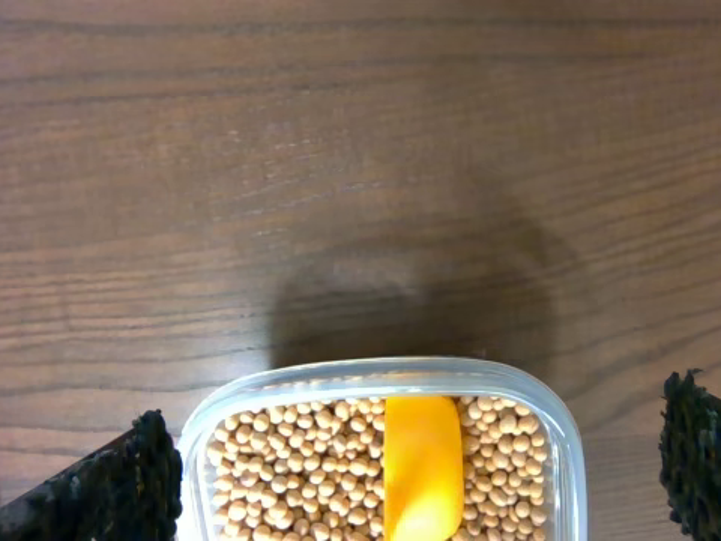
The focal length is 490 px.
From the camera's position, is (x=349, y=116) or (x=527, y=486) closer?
(x=527, y=486)

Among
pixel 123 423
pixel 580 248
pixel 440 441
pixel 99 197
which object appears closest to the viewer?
pixel 440 441

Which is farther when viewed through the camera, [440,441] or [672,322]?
[672,322]

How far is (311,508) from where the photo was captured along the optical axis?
20.5 centimetres

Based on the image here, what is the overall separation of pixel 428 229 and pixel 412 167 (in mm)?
31

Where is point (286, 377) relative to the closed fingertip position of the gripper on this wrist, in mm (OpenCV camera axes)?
(-36, 7, 95)

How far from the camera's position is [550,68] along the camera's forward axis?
224 mm

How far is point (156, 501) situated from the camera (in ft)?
0.295

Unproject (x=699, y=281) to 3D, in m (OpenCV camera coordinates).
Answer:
(0.172, 0.006, 0.232)

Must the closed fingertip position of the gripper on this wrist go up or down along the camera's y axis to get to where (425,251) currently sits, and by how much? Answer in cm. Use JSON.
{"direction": "up", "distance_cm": 4.4}

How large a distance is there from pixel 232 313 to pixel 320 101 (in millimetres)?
116

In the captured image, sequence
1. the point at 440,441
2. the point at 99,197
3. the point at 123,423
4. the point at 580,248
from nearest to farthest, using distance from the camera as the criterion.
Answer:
the point at 440,441 → the point at 580,248 → the point at 99,197 → the point at 123,423

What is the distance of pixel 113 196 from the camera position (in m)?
0.256

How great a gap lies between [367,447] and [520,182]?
0.467ft

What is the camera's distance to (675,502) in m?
0.084

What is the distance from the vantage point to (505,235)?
239mm

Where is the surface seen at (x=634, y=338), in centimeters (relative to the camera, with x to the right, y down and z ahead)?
(14.2, 3.5, 24.1)

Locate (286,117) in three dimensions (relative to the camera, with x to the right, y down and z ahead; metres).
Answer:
(-0.035, -0.074, 0.240)

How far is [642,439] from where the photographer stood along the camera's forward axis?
24.9 cm

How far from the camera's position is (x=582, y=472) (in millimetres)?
182

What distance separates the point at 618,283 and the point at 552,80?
106mm

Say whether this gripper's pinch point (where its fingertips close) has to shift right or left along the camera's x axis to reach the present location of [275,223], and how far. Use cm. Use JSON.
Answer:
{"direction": "left", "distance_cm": 5.0}

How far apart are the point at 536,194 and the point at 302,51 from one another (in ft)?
0.435

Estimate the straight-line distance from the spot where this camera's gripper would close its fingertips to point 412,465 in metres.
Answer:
0.099

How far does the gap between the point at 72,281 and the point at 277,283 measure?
0.108 metres

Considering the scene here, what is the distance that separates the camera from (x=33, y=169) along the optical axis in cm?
25.8

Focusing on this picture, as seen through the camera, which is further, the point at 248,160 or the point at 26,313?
the point at 26,313
